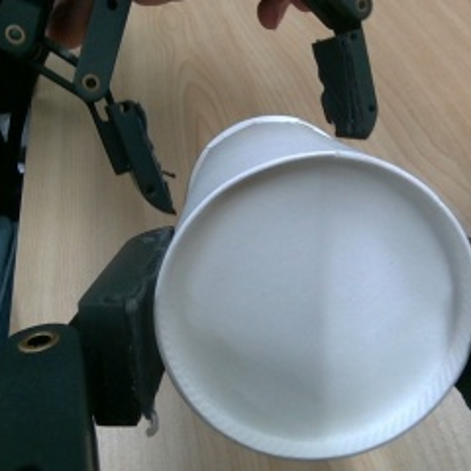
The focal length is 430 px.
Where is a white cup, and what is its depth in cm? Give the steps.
Position in the image: (318, 283)
Opposite edges: (170, 248), (470, 348)
Size in the image = √((470 − 170)² + (348 − 248)²) = 316 px
Physical size ≈ 5.6 cm
Depth = focal length × physical size / size in the image = 430 × 5.6 / 316 = 7.6 cm
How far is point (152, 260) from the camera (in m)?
0.083
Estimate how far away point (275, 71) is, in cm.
30.5
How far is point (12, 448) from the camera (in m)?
0.049
